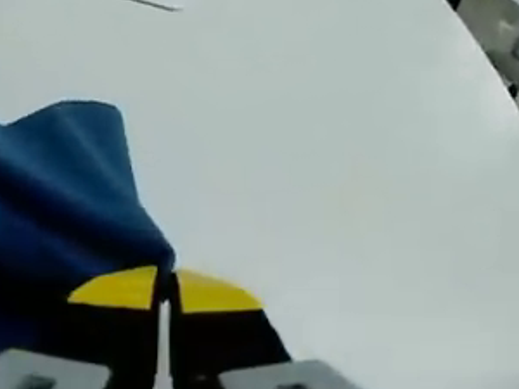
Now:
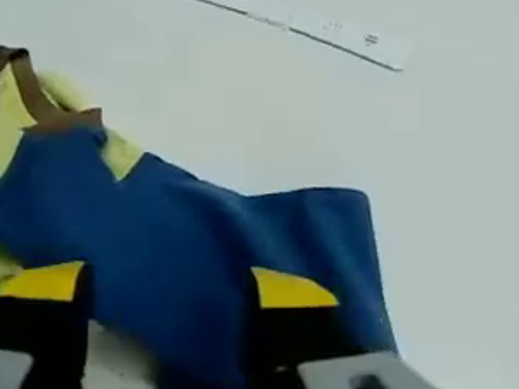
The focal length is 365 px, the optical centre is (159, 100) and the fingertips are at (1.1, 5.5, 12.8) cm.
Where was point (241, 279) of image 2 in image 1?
out of view
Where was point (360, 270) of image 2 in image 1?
[112, 168]
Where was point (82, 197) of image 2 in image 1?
out of view
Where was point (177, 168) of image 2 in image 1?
out of view
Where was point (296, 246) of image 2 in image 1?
[43, 152]
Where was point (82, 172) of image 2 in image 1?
out of view
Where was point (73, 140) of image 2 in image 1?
out of view
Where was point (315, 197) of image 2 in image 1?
[64, 110]
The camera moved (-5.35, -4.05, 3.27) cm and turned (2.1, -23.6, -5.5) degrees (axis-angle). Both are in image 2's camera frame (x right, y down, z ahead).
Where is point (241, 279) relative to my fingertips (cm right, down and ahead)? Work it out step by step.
Match in image 1: out of view, so can't triangulate
Depth ~ 14.4 cm
Right of the camera ~ 3.6 cm
Down from the camera ~ 7.9 cm
From the fingertips = (right, down, depth) - fingertips = (3.6, 7.9, 14.4) - (1.1, 5.5, 12.8) = (2.5, 2.4, 1.6) cm
If I closed now, would that point be between the fingertips? no
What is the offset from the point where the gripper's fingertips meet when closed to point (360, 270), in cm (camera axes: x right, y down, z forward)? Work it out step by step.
Match in image 1: (112, 168)
Lens distortion: too large to triangulate
Depth ~ 14.9 cm
Right of the camera ~ 10.2 cm
Down from the camera ~ 8.6 cm
From the fingertips = (right, down, depth) - fingertips = (10.2, 8.6, 14.9) - (1.1, 5.5, 12.8) = (9.1, 3.1, 2.1) cm
If I closed now, would that point be between the fingertips? no
